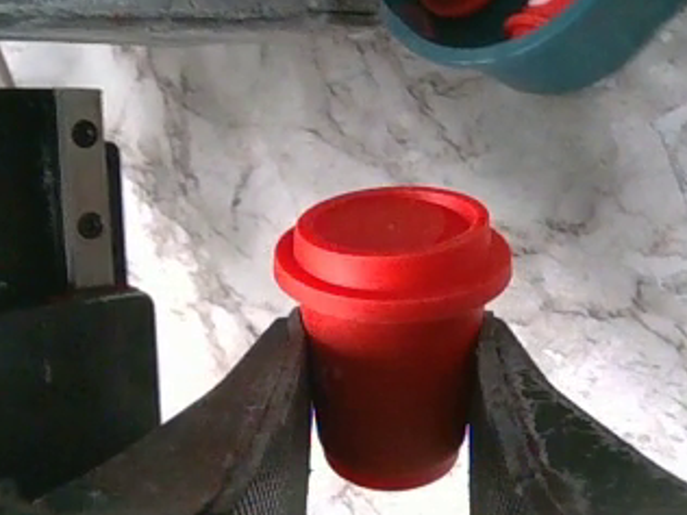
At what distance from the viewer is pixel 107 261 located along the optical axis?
0.194 metres

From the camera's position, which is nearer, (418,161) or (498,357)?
(498,357)

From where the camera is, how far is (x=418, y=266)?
0.119 meters

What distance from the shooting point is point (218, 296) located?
40.8cm

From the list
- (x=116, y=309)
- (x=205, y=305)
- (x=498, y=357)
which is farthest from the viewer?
(x=205, y=305)

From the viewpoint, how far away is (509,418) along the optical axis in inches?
3.80

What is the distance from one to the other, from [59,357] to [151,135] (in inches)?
11.85

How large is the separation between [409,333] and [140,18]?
62mm

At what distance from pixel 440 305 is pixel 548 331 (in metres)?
0.193

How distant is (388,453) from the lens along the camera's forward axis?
0.438 ft

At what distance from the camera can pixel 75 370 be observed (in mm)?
182

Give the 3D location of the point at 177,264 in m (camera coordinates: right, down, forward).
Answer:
(-0.082, 0.003, 0.430)

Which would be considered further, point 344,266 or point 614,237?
point 614,237

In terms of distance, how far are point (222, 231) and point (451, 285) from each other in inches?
11.95

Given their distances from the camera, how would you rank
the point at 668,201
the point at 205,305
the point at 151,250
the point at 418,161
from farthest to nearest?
1. the point at 151,250
2. the point at 205,305
3. the point at 418,161
4. the point at 668,201

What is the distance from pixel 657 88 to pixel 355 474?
213mm

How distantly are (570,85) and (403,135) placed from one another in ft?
0.274

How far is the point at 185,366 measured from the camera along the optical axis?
0.412 meters

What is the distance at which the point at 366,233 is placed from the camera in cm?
12.8

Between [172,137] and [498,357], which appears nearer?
[498,357]

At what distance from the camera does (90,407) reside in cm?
18.5

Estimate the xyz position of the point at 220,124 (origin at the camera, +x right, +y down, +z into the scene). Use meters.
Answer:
(-0.061, -0.066, 0.431)

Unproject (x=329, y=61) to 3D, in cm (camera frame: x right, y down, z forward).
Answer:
(-0.6, -9.0, 39.3)
